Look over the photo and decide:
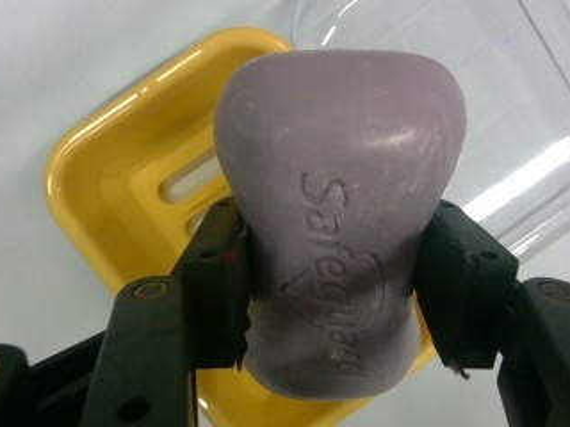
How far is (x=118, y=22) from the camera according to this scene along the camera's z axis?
0.492ft

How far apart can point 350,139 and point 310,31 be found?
0.335 ft

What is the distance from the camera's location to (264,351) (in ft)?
0.309

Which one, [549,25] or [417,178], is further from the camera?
[549,25]

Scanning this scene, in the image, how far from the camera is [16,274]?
15.8 centimetres

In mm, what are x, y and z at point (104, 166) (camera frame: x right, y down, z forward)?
(-62, -16, 135)

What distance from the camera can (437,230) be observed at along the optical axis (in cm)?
8.1

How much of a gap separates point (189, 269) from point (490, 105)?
0.477 feet

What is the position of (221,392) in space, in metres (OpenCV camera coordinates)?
(-0.023, 0.065, 0.140)

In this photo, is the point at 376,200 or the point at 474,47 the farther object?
the point at 474,47

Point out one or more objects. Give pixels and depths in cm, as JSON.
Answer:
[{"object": "pale purple soap bar", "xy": [337, 221], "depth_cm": 7.4}, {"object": "yellow soap dish", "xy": [109, 168], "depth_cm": 13.7}]

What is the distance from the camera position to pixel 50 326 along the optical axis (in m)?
0.161

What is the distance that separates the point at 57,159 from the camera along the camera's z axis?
0.385ft

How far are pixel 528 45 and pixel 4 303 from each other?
240 millimetres

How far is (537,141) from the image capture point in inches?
6.31

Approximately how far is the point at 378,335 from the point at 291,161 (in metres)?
0.043

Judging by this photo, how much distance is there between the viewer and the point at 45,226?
0.514ft

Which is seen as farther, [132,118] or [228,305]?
[132,118]
